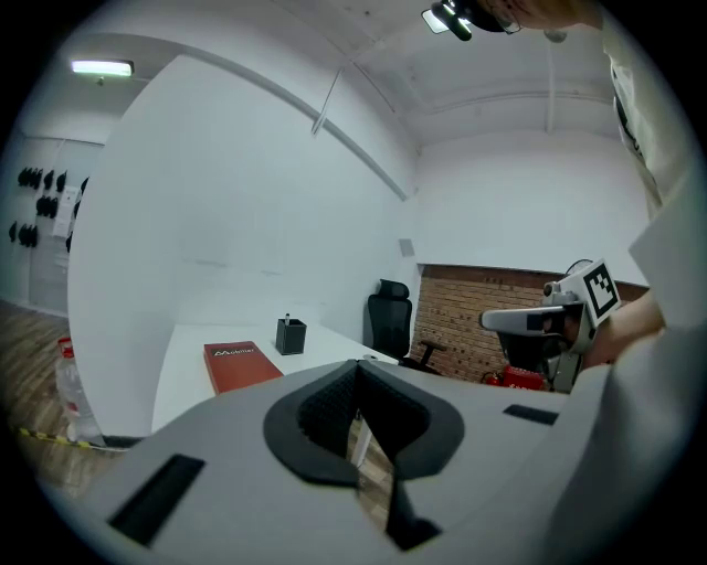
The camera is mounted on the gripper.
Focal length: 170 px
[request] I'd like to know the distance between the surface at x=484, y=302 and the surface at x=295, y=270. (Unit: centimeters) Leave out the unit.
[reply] 170.5
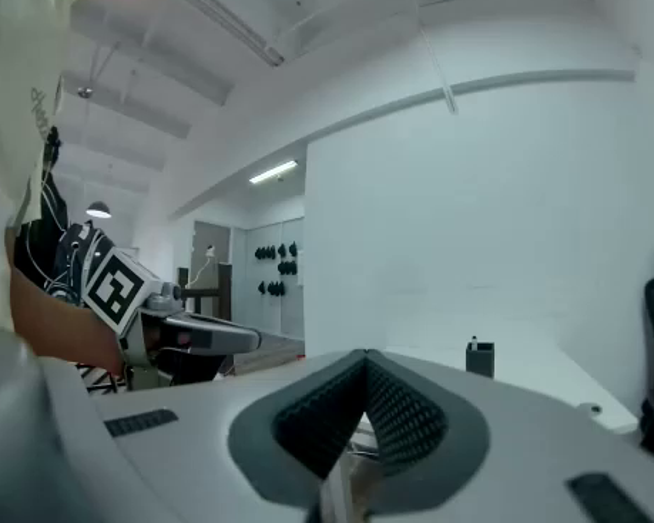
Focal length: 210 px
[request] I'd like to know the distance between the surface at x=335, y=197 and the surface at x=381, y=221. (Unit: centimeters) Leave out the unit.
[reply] 35.5
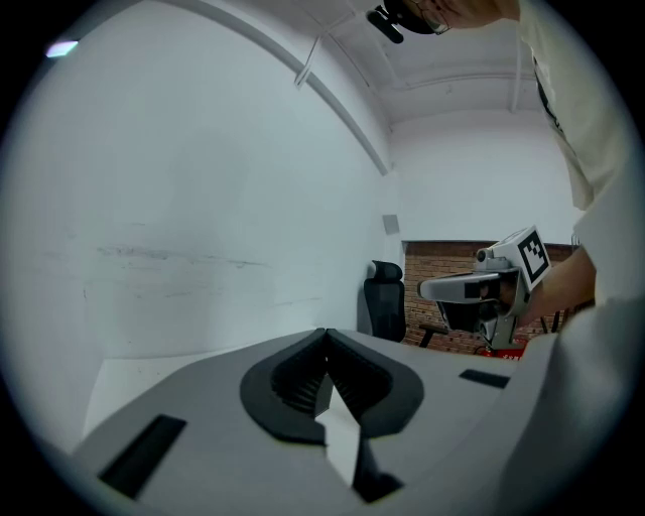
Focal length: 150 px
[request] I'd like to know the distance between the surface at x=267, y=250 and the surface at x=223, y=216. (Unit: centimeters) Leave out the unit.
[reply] 18.6
